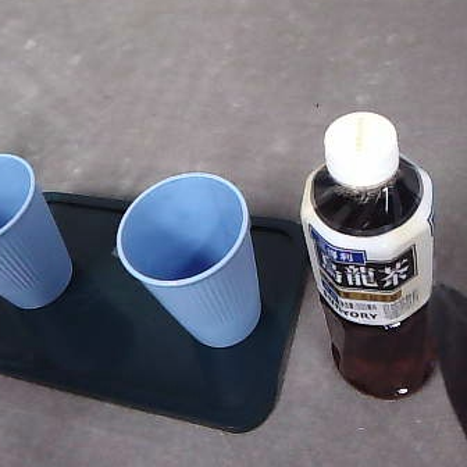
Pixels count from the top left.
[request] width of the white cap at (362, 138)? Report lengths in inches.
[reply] 1.1 inches.
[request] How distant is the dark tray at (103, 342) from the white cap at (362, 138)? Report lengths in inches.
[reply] 10.9 inches.
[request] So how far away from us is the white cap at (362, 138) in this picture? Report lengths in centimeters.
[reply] 26.4 centimeters.
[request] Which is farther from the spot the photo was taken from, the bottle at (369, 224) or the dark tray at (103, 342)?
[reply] The dark tray.
